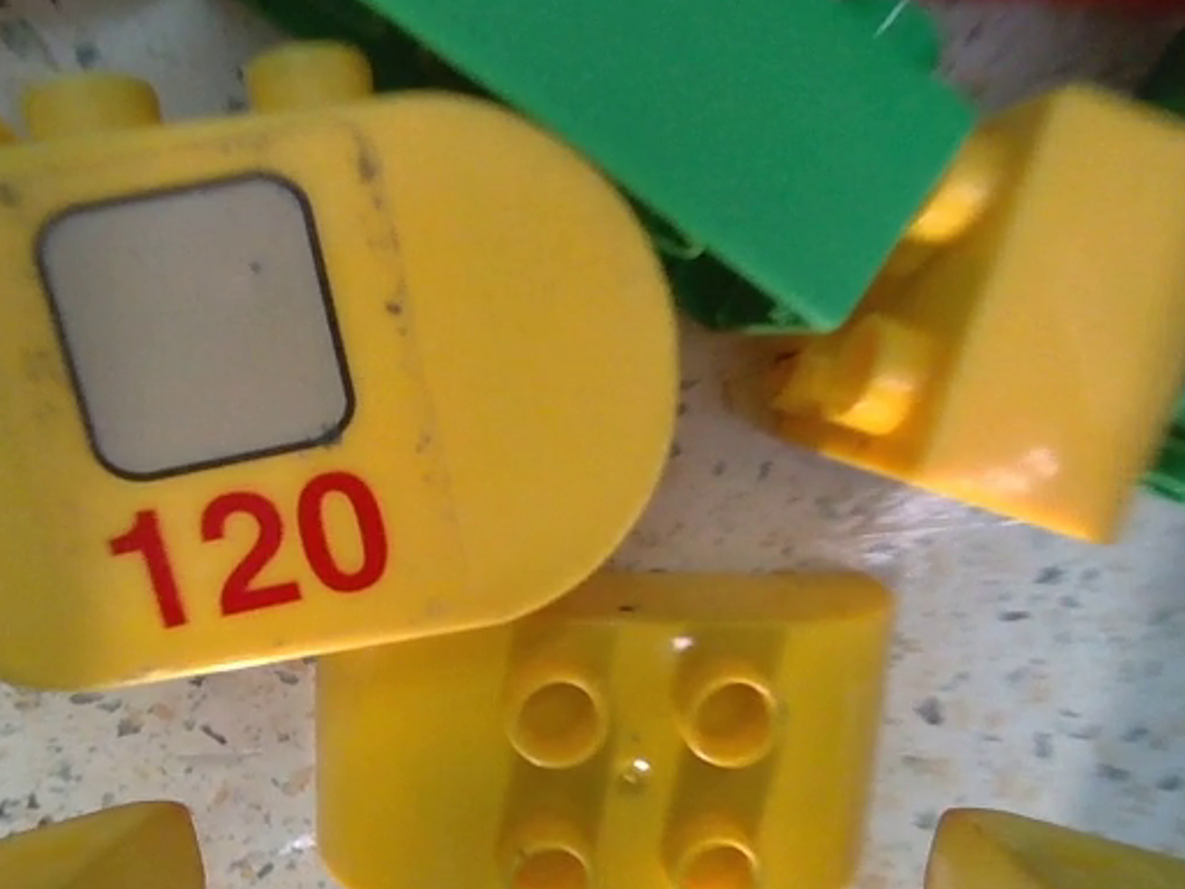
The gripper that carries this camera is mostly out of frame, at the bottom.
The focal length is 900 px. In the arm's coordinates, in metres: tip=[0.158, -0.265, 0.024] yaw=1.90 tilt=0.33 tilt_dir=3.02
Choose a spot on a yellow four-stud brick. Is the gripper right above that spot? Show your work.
Yellow four-stud brick: at (607, 746)
Going straight down, the gripper lands at: (560, 855)
Gap right in the picture ≈ 0.004 m
Gap up in the picture ≈ 0.015 m
Picture right, in the arm's axes = (cos(yaw), sin(yaw)) = (cos(1.90), sin(1.90)) = (-0.323, 0.946)
Picture up, in the arm's axes = (-sin(yaw), cos(yaw)) = (-0.946, -0.323)
Move = gap right · picture right + gap up · picture up = 0.004 · (-0.323, 0.946) + 0.015 · (-0.946, -0.323) = (-0.015, -0.001) m
Goal = tip + move = (0.158, -0.265) + (-0.015, -0.001) = (0.143, -0.266) m
Length of the move = √((-0.015)² + (-0.001)²) = 0.015 m
Lined up (within 0.02 m)? 0.015 < 0.02, so yes
